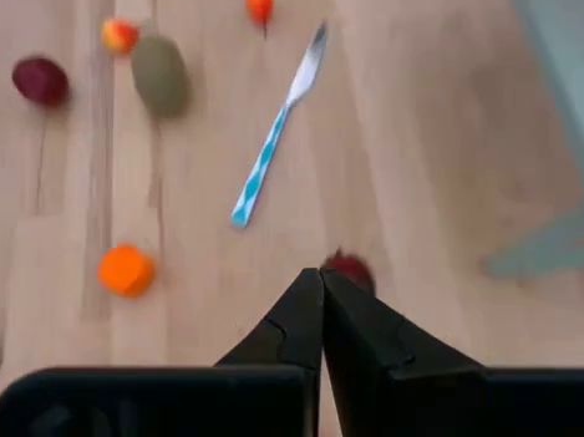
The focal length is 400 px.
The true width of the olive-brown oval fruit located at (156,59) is 4.5 cm.
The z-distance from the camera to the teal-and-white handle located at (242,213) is 34.1 cm.
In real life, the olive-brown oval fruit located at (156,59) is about 7.2 cm long.
